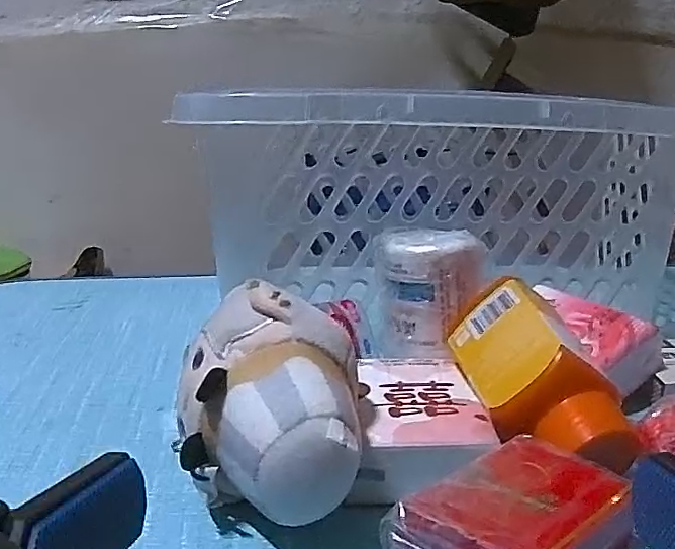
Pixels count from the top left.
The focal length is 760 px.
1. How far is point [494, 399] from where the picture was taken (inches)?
It's 9.8 inches away.
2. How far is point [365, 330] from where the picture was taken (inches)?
It's 13.2 inches away.
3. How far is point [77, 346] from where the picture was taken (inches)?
It's 15.1 inches away.
